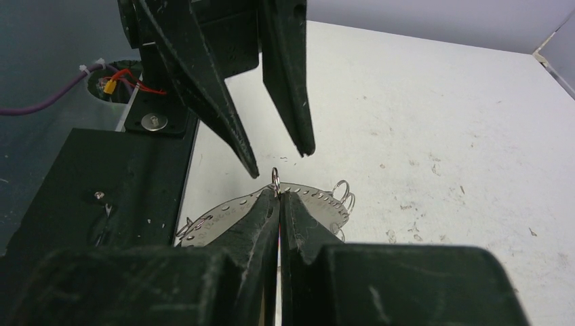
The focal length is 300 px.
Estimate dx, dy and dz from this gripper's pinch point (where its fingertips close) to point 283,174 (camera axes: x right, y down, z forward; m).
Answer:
(0.000, -0.004, 0.202)

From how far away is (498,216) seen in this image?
367mm

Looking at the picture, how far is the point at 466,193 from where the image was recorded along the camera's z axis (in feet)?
1.255

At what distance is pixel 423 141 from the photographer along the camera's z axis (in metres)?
0.430

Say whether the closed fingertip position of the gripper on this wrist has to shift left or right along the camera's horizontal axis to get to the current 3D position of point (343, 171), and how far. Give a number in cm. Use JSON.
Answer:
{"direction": "right", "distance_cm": 7.6}

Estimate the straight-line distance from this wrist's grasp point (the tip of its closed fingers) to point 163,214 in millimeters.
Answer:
192

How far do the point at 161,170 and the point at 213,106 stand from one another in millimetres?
202

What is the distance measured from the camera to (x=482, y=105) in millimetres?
516

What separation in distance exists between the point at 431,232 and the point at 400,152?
0.119m

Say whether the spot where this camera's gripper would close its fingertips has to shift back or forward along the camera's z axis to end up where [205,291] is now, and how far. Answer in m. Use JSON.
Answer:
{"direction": "back", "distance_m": 0.114}

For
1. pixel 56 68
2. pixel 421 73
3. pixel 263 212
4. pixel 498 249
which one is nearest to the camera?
pixel 263 212

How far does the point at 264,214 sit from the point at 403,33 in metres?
0.700

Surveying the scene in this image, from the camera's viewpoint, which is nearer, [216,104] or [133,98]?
[216,104]

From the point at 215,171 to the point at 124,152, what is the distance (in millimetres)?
103

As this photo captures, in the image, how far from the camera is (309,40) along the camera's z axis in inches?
21.78

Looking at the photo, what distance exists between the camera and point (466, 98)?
1.711 feet

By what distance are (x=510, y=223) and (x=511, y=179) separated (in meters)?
0.082

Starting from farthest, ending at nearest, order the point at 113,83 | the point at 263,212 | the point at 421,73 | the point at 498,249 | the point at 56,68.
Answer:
the point at 421,73
the point at 56,68
the point at 113,83
the point at 498,249
the point at 263,212

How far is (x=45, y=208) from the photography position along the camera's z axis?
277 millimetres

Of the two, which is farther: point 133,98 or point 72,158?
point 133,98

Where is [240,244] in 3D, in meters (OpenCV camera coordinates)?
(-0.013, 0.023, 0.082)

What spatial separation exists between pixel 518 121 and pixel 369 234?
0.392 metres

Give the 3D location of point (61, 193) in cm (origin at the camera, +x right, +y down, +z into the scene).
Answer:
(-22.2, 3.1, 28.8)

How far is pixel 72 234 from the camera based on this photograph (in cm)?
26.7

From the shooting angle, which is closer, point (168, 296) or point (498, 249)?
point (168, 296)

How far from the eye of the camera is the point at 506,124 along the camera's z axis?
1.617 feet

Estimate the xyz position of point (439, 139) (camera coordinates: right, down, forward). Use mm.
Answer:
(231, -34, 439)
